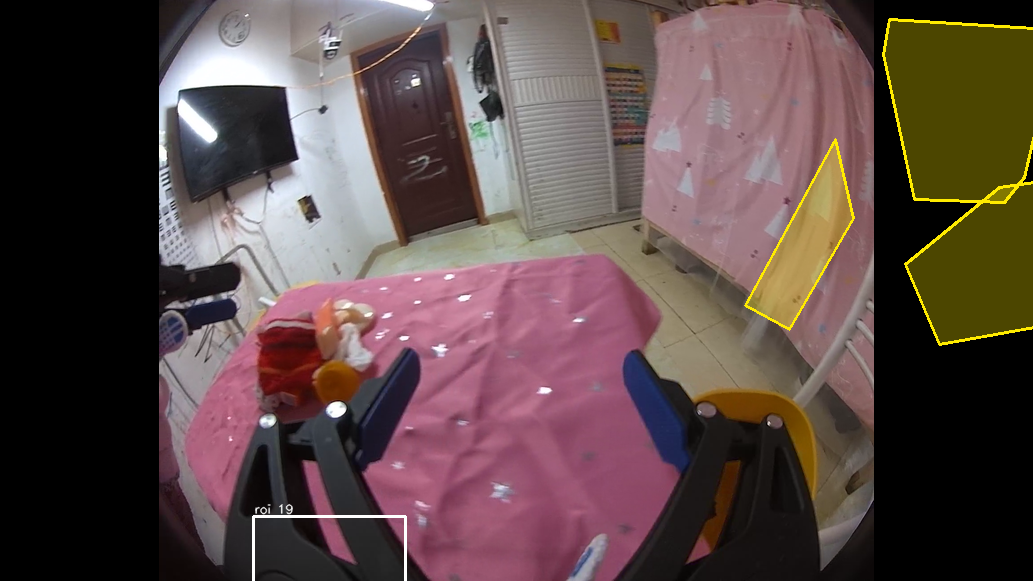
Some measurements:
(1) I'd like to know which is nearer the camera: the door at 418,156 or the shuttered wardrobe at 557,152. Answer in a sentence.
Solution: In the depth comparison of the door at 418,156 and the shuttered wardrobe at 557,152, the closer one is the shuttered wardrobe.
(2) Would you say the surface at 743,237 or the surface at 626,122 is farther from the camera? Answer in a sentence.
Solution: Comparing the surface at 743,237 with the surface at 626,122, the object at greater depth is the surface at 626,122.
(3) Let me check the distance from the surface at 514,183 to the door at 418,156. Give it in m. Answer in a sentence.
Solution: The Euclidean distance from the surface at 514,183 to the door at 418,156 measures 1.01 meters.
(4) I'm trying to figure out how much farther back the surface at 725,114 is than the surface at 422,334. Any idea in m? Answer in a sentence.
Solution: The distance from the camera to the surface at 725,114 exceeds that to the surface at 422,334 by 0.55 meters.
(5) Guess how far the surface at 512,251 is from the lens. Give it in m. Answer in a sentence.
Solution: In camera coordinates, the surface at 512,251 has a depth of 2.06 meters.
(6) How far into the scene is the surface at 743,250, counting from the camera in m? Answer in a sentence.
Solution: Along the camera's viewing axis, the surface at 743,250 is 0.88 meters out.
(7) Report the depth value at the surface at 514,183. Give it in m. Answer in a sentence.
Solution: In camera coordinates, the surface at 514,183 has a depth of 2.04 meters.
